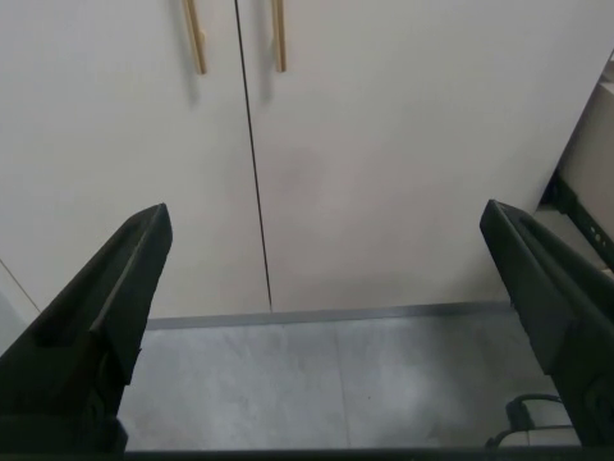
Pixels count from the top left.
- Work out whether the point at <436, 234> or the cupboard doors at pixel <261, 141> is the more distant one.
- the point at <436, 234>
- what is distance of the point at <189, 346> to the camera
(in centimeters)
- 82.6 centimeters
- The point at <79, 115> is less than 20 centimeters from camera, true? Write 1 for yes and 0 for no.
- 0
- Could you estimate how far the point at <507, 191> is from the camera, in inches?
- 22.8 inches
